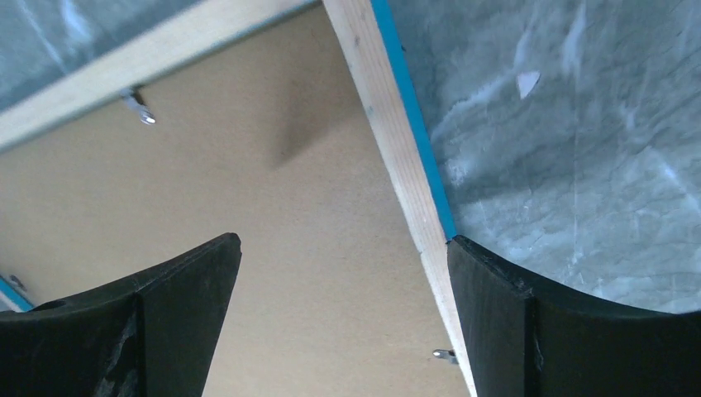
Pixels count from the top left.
- Estimate the distance from the camera to the surface at (168,191). Round it.
- 0.21 meters.
- What distance is the surface at (535,332) from the camera at? Round it.
- 0.08 meters, roughly.
- How far are the surface at (355,308) and the surface at (302,82) from each other? Round it.
- Best guess: 0.14 meters.
- Less than 0.08 meters from the camera: is that where the surface at (302,82) is?
- No
- Give me the depth of the surface at (182,276). Round it.
- Approximately 0.10 meters.
- Give me the range from the camera to the surface at (355,308). Round it.
- Roughly 0.22 meters from the viewpoint.
- what depth is the surface at (630,298) at
Round it.
- It's 0.17 meters away.
- depth from camera for the surface at (362,225)
Round it.
- It's about 0.18 meters away.
